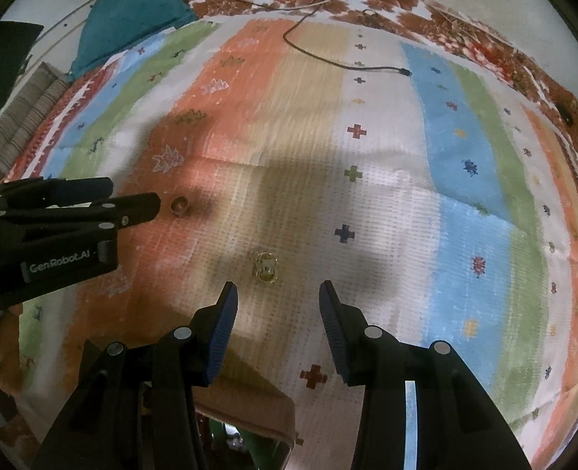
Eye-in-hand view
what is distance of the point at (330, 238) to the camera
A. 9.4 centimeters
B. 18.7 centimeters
B
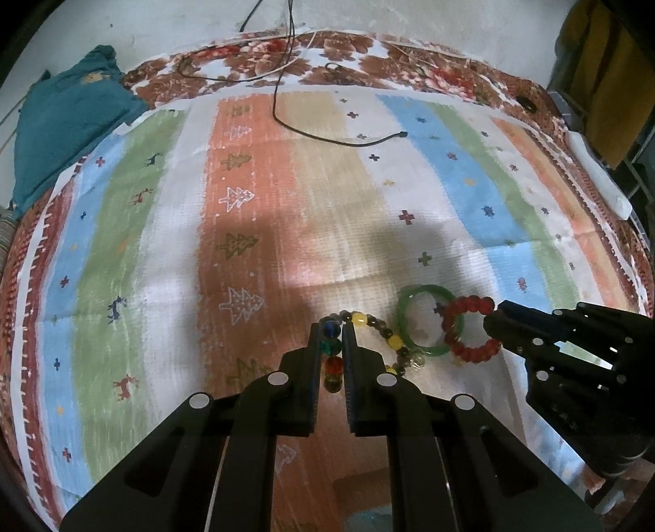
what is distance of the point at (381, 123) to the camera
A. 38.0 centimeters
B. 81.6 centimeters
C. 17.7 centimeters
A
